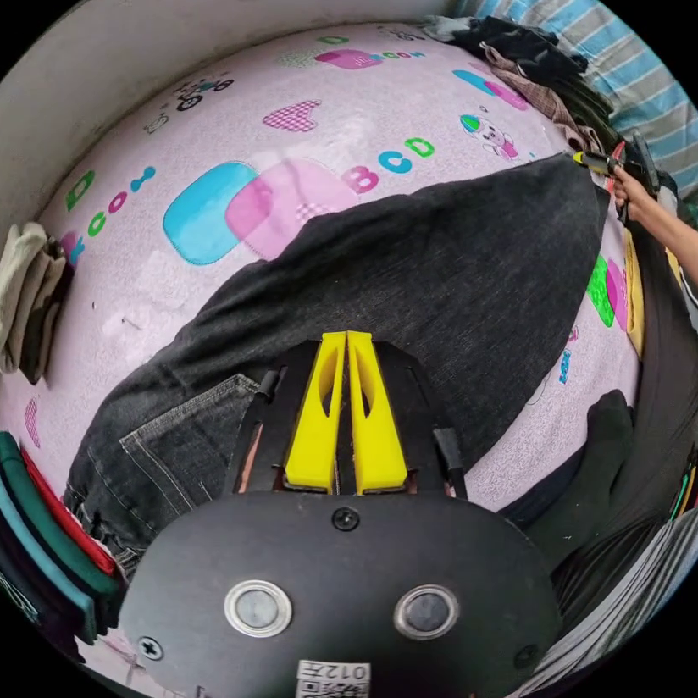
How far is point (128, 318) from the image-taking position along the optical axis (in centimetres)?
20.2

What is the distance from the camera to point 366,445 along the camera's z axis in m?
0.072

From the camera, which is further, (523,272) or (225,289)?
(523,272)

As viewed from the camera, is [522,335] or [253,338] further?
[522,335]

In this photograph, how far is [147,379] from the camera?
17.6 centimetres

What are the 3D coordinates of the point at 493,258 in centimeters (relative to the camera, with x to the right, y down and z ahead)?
(16.6, -10.1, 23.0)

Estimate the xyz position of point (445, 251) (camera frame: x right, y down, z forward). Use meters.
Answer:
(0.101, -0.101, 0.224)

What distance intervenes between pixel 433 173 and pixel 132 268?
0.399 metres

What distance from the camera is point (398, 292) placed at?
218mm

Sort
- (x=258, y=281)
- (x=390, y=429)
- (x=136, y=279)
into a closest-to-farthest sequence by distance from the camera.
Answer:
1. (x=390, y=429)
2. (x=258, y=281)
3. (x=136, y=279)

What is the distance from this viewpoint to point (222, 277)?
21.6 cm

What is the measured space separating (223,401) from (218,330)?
2.55 inches

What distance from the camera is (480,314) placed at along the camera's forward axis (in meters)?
0.224

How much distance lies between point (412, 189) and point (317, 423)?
0.282 m

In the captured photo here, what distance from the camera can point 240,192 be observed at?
0.222 m

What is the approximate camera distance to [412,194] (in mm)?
212

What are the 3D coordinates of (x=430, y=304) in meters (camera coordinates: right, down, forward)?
(0.080, -0.043, 0.221)

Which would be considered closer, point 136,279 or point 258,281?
point 258,281

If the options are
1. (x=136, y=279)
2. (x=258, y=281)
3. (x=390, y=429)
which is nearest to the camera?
(x=390, y=429)

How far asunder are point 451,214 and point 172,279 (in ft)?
1.038

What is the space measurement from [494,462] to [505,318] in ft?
0.534

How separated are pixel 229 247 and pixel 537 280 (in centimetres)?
36.2

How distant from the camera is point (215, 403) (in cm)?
19.0
